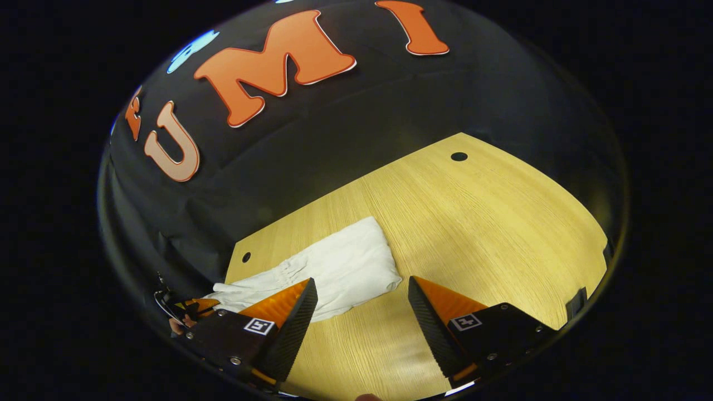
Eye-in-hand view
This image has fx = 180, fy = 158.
Prompt: which one is more distant the table at (473, 234) or the trousers at (340, 267)
1. the trousers
2. the table
Response: 1

Prompt: Depth of pixel (276, 126) from the viewer?
1. 20.6cm
2. 42.7cm
Response: 2

Prompt: Please tell me the depth of pixel (503, 204) as seen from the camera.
1. 31.2cm
2. 63.6cm
3. 7.5cm
4. 15.3cm
Response: 1

Prompt: Would pixel (447, 115) be more than 20cm from the camera in this shot?
1. Yes
2. No
Response: 1

Prompt: Please determine how far apart the table at (473, 234) and the trousers at (340, 267) are.
1. 53.7cm
2. 30.4cm
Response: 2

Prompt: Find the difference in distance from the camera, pixel (233, 214) versus pixel (314, 160).
1. 19.9cm
2. 33.7cm
3. 56.9cm
4. 11.8cm
Response: 4

Prompt: Work out how far pixel (494, 142) is from the camera's viewpoint.
1. 195.3cm
2. 26.8cm
3. 100.8cm
4. 52.0cm
Response: 4

